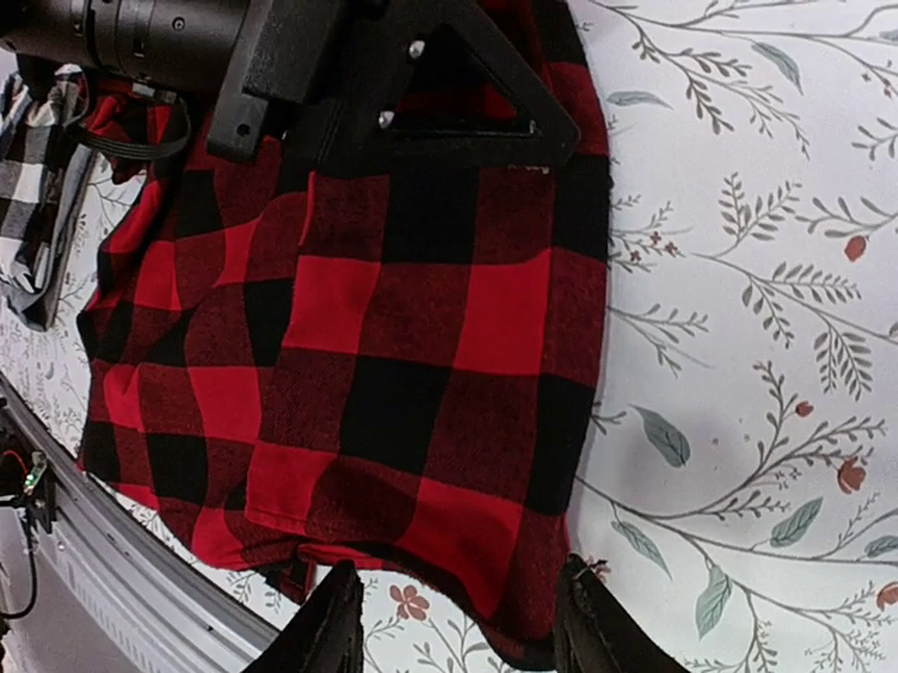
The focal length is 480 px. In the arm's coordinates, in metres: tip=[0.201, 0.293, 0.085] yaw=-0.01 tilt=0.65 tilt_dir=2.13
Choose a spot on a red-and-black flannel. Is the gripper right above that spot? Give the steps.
Red-and-black flannel: pixel (407, 323)
Going straight down, the gripper lands at: (524, 510)
Error right in the picture ~ -0.046 m
Error up in the picture ~ 0.065 m
Picture right, in the arm's axes = (cos(yaw), sin(yaw)) = (cos(-0.01), sin(-0.01)) = (1.000, -0.010)
Picture up, in the arm's axes = (-sin(yaw), cos(yaw)) = (0.010, 1.000)
Move = error right * picture right + error up * picture up = -0.046 * (1.000, -0.010) + 0.065 * (0.010, 1.000) = (-0.045, 0.065) m
Target = tip + move = (0.201, 0.293) + (-0.045, 0.065) = (0.156, 0.358) m
Length of the move = sqrt((-0.045)**2 + 0.065**2) = 0.079 m
Lined up (within 0.02 m)? 0.079 >= 0.02, so no
